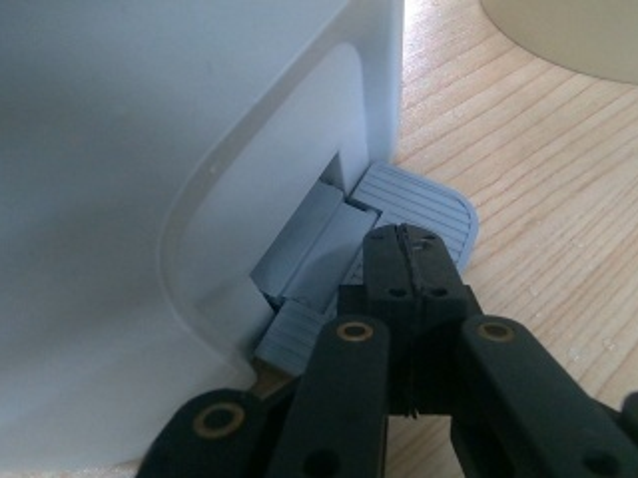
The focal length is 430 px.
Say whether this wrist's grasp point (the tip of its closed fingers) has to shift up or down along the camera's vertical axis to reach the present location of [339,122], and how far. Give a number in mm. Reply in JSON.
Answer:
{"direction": "up", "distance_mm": 34}

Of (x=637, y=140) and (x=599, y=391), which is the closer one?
(x=599, y=391)

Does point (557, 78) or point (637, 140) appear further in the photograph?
point (557, 78)

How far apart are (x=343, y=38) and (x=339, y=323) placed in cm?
5.7

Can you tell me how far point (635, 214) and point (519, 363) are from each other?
0.314 ft

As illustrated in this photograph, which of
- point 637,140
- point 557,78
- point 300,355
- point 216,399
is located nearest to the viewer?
point 216,399

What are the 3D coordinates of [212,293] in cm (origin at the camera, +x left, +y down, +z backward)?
(2.0, 1.1, -8.6)

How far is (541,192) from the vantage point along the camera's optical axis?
133 mm

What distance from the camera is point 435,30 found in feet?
0.592

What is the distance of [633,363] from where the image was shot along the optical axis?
103mm

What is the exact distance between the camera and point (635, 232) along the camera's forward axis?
12.1 centimetres

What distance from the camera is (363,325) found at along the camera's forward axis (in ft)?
0.236

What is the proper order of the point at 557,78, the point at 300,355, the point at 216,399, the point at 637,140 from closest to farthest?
the point at 216,399, the point at 300,355, the point at 637,140, the point at 557,78

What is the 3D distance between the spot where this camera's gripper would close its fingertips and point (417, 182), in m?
0.030

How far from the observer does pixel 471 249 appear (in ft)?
0.381

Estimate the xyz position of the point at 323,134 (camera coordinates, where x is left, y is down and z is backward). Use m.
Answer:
(-0.001, -0.024, -0.099)

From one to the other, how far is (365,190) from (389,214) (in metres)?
0.011

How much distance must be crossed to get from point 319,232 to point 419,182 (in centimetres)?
3.3

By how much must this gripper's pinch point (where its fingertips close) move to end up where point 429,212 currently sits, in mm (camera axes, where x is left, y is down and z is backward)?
(-12, -14, -11)

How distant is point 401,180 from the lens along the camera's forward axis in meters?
0.128

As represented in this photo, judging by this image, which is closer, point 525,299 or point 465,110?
point 525,299

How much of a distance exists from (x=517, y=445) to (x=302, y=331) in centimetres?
6.3

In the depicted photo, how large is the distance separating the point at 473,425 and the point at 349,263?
0.058 metres

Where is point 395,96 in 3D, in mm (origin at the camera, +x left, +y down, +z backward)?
(-21, -39, -117)

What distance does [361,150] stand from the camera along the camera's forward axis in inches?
4.83

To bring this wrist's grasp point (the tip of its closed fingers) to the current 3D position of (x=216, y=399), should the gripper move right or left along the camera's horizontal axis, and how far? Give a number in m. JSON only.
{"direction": "left", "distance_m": 0.034}

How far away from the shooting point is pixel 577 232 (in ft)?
0.406
